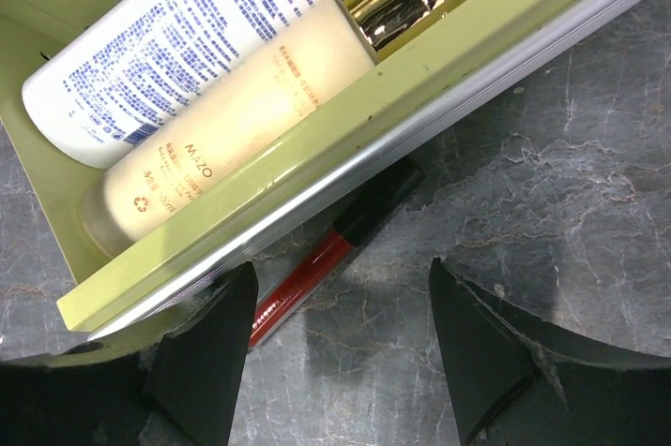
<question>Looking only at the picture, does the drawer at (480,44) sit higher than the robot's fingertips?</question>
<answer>Yes.</answer>
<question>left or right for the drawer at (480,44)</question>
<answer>Hmm, right.</answer>
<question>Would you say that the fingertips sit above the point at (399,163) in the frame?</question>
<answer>No.</answer>
